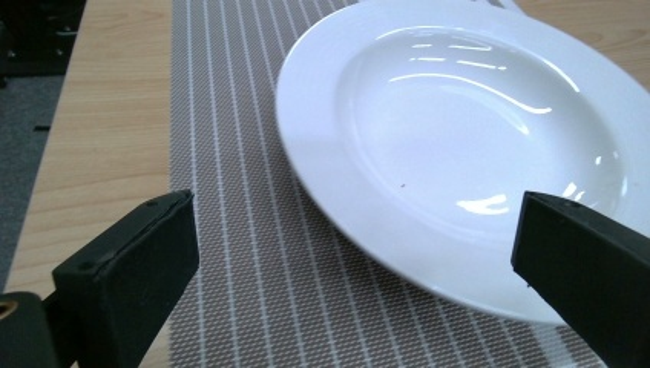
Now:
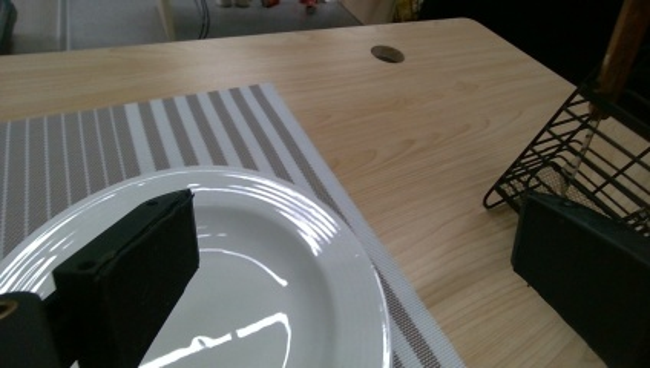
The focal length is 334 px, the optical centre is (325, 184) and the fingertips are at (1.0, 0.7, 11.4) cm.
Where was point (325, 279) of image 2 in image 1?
[598, 114]
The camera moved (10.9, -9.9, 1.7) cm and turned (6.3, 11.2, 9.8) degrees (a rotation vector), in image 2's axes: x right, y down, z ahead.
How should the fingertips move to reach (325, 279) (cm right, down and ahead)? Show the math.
In image 1: (598, 114)
Lens distortion: small
With the camera's turn undone = (598, 114) rotated by (-6.3, -11.2, -9.8) degrees = (489, 124)
Shift in x = 489 − 325 = 164 px
Pixels from centre = 489 − 325 = 164 px
Depth = (focal length × move right − pixels from centre × move ahead) ÷ shift = (334 × 10.9 − 164 × 1.7) ÷ 164 = (3640.6 − 278.8) ÷ 164 = 3361.8 ÷ 164 = 20.5 cm
Right of the camera = (x − centre x) × depth ÷ focal length = (325 − 325) × 20.5 ÷ 334 = 0.0 cm
Down from the camera = (y − centre y) × depth ÷ focal length = (279 − 184) × 20.5 ÷ 334 = 5.8 cm
Offset = (right, down, depth) − fingertips = (0.0, 5.8, 20.5) − (1.0, 0.7, 11.4) = (-1.0, 5.1, 9.1) cm
Is that point where the fingertips would close? no
